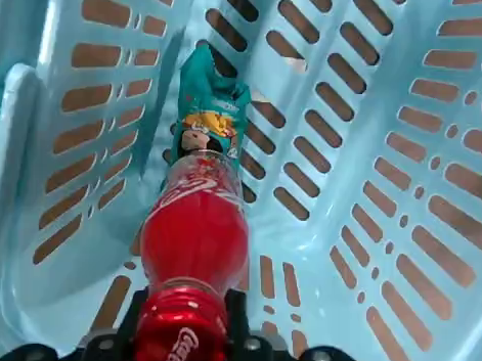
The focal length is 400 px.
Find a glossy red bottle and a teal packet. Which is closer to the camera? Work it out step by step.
Glossy red bottle: pixel (193, 238), depth ≈ 15.9 cm
Teal packet: pixel (214, 100), depth ≈ 27.9 cm
Compare the depths: 15.9 < 27.9
Answer: glossy red bottle
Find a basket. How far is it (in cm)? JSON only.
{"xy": [382, 49], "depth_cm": 28.6}
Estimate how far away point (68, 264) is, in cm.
21.9
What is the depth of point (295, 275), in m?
0.303
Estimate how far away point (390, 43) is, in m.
0.283
